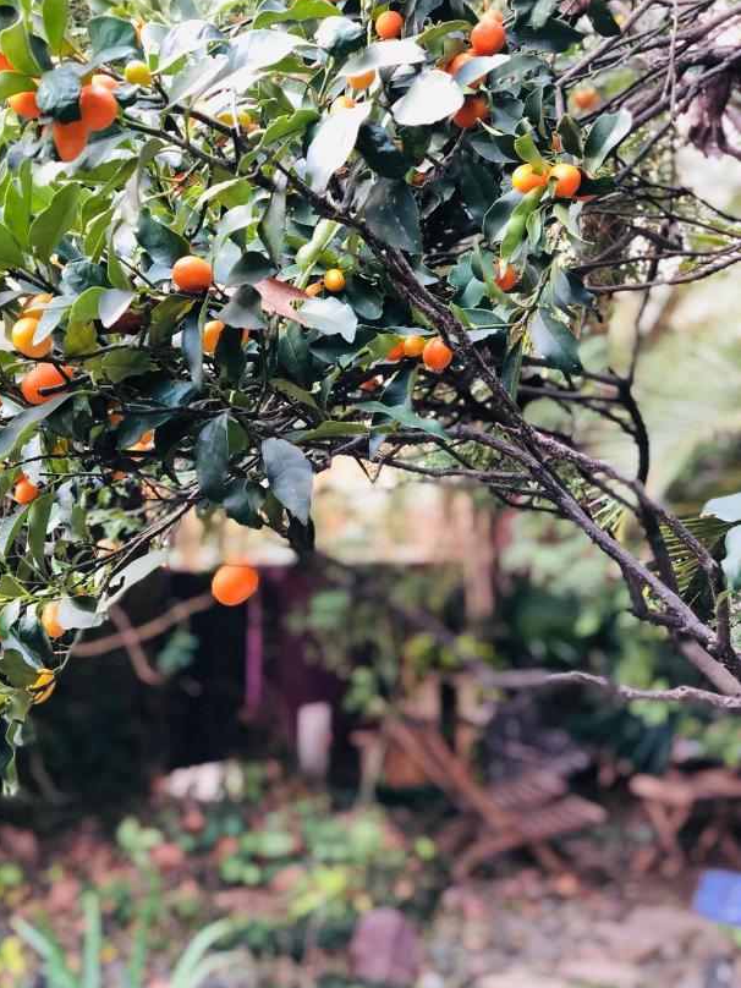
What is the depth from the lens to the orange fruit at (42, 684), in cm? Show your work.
Edges: (53, 672), (32, 702)
Physical span parallel to the image plane ≈ 2.6 cm
Span in pixels = sqrt((53 - 32)^2 + (702 - 672)^2) = 37 px
Focal length ≈ 1040 px
Distance = focal length * physical span / span in pixels = 1040 * 2.6 / 37 = 73.1 cm
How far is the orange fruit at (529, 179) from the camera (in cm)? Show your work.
Edges: (510, 179), (548, 179)
Physical span parallel to the image plane ≈ 2.6 cm
Span in pixels = 548 - 510 = 38 px
Distance = focal length * physical span / span in pixels = 1040 * 2.6 / 38 = 71.2 cm
